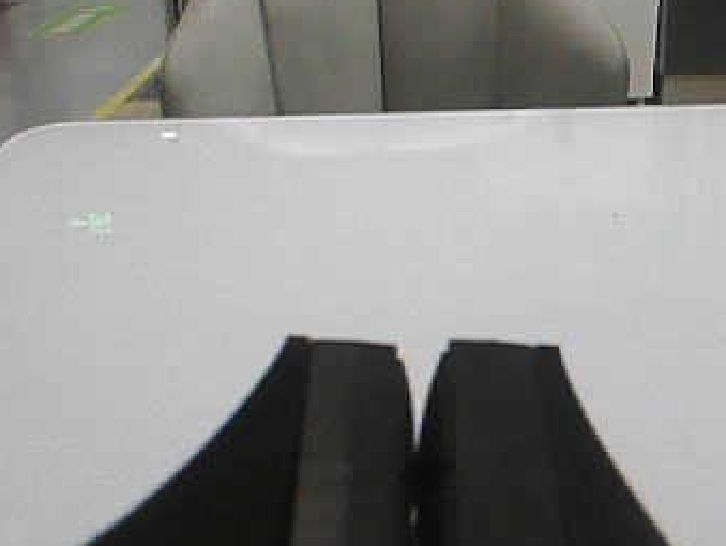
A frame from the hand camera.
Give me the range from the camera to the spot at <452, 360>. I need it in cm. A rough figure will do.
The camera is 11 centimetres from the spot at <452, 360>.

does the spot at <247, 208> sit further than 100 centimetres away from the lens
No

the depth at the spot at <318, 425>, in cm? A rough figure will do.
10 centimetres, roughly.

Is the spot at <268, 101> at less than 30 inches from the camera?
No

